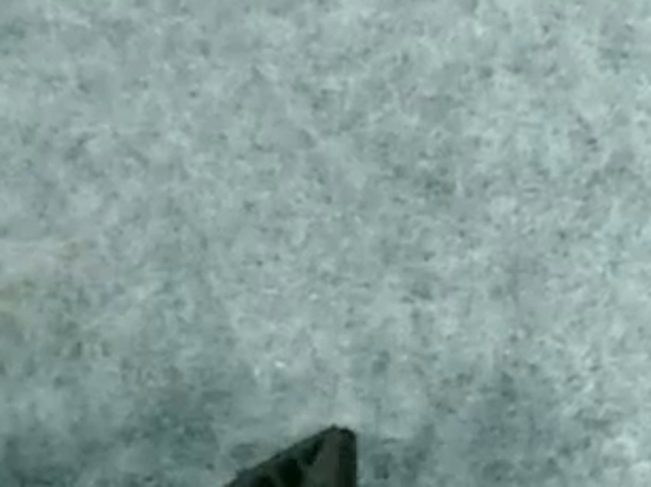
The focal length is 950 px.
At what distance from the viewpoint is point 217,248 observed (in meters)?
0.144

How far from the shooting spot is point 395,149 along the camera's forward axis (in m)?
0.151

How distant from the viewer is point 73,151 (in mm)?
145

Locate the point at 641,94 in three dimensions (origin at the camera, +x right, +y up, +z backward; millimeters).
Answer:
(53, 25, -158)

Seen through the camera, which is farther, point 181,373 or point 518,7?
point 518,7

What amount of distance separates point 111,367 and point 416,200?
52 mm

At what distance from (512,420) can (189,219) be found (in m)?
0.057

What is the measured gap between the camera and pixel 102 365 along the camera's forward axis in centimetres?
13.7

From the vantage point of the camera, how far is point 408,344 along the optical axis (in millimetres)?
143

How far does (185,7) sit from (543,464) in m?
0.090

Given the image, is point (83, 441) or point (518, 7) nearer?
point (83, 441)

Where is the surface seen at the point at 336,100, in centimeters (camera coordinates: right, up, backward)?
(0.2, 2.3, -15.2)

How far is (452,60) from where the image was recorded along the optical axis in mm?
156

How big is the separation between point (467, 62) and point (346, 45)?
0.020 m

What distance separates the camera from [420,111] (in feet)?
0.502

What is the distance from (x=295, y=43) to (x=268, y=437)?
0.204 ft

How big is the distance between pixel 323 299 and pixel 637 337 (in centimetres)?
5.0

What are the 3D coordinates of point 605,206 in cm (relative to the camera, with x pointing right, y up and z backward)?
(4.5, 0.6, -15.1)

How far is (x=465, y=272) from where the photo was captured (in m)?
0.146

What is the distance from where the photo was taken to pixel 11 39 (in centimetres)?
14.9
